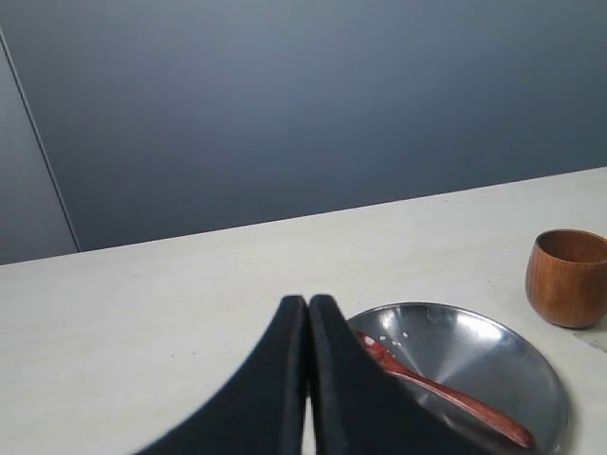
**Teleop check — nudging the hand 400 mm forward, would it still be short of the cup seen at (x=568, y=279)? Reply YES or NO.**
NO

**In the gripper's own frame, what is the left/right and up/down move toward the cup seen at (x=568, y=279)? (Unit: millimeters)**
236 to the right and 137 down

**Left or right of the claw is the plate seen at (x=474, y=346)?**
right

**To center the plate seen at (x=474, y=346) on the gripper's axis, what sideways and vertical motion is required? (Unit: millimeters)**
158 to the right and 202 down

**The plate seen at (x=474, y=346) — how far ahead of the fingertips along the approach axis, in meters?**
0.261

